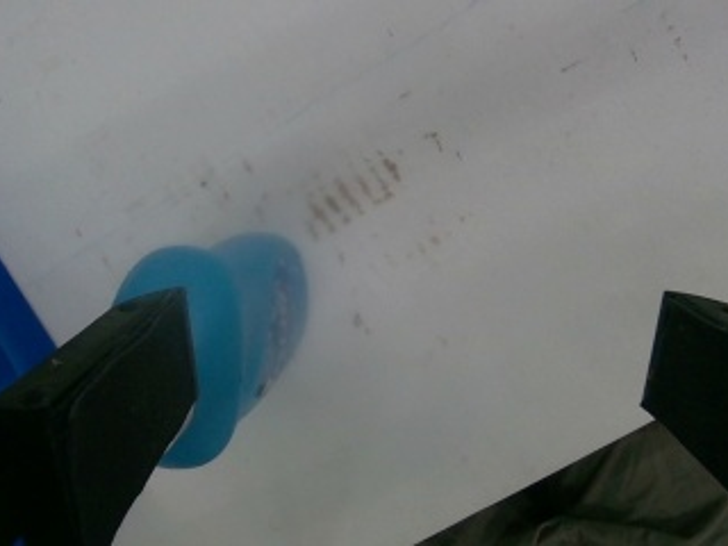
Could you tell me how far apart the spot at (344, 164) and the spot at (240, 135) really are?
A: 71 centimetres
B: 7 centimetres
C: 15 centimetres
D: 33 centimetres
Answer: B
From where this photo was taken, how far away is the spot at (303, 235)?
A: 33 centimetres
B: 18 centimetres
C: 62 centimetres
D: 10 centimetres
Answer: A
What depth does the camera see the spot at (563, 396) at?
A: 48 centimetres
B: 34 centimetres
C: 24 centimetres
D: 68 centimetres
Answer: B
